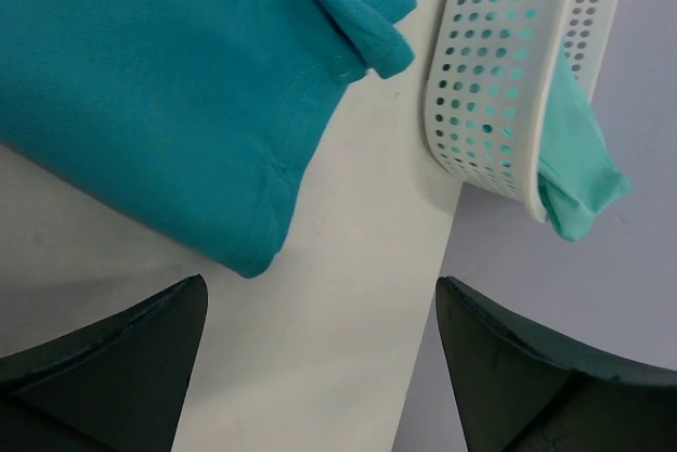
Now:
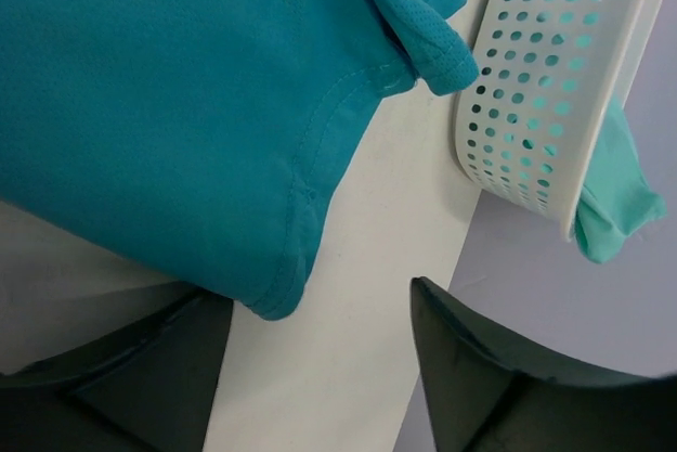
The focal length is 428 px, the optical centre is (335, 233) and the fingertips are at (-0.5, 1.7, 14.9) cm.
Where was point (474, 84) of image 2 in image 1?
[437, 79]
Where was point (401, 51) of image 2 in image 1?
[348, 43]
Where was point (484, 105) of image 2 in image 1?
[447, 97]
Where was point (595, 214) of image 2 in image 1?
[562, 193]
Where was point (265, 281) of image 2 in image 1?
[238, 238]
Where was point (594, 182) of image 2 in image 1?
[557, 163]
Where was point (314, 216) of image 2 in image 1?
[286, 188]
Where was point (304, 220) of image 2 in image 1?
[277, 190]
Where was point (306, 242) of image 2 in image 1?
[279, 210]
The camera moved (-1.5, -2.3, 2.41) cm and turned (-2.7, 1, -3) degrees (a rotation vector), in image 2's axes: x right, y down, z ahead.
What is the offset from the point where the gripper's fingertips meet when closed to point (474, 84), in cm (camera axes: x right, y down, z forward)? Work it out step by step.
Match in image 1: (437, 79)
Lens distortion: small
Without the rotation = (437, 79) rotated by (2.7, -1, 3) degrees = (439, 62)
Shift in x = 439 - 474 = -35 px
Pixels from centre = 439 - 335 = 104 px
Depth = (focal length · move right - pixels from centre · move ahead) / shift = (428 · (-1.5) - 104 · 2.41) / (-35) = (-642 - 250.64) / (-35) = -892.64 / (-35) = 25.5 cm
Right of the camera ≈ 8.4 cm
Down from the camera ≈ -9.0 cm
From the fingertips = (right, down, depth) - fingertips = (8.4, -9.0, 25.5) - (-0.5, 1.7, 14.9) = (8.9, -10.7, 10.6) cm
Between the fingers? no
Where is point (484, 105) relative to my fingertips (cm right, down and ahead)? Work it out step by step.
Match in image 1: (447, 97)
Lens distortion: small
Without the rotation = (447, 97) rotated by (2.7, -1, 3) degrees = (448, 81)
Shift in x = 448 - 484 = -36 px
Pixels from centre = 448 - 335 = 113 px
Depth = (focal length · move right - pixels from centre · move ahead) / shift = (428 · (-1.5) - 113 · 2.41) / (-36) = (-642 - 272.33) / (-36) = -914.33 / (-36) = 25.4 cm
Right of the camera = (x - centre x) · depth / focal length = (484 - 335) · 25.4 / 428 = 8.8 cm
Down from the camera = (y - centre y) · depth / focal length = (105 - 233) · 25.4 / 428 = -7.6 cm
From the fingertips = (right, down, depth) - fingertips = (8.8, -7.6, 25.4) - (-0.5, 1.7, 14.9) = (9.3, -9.3, 10.5) cm
Between the fingers? no
